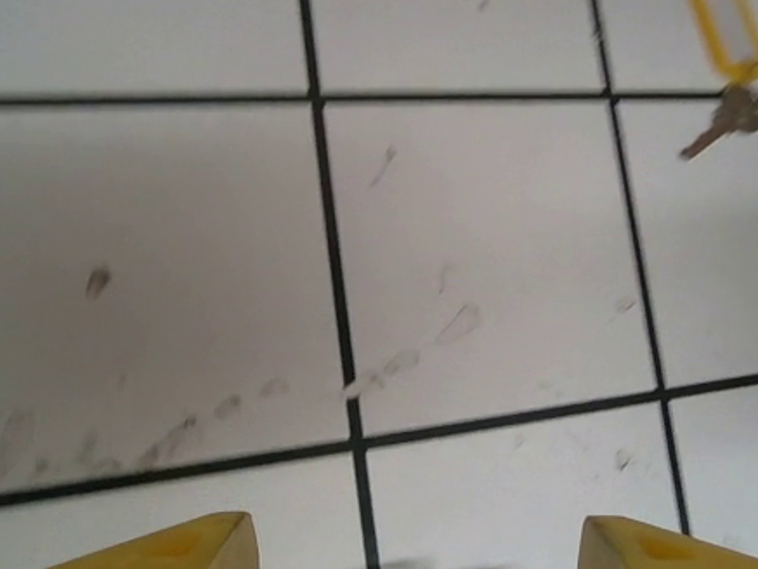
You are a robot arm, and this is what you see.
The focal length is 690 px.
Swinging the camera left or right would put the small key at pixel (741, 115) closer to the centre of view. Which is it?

Right.

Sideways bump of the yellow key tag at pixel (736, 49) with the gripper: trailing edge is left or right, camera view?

Left.

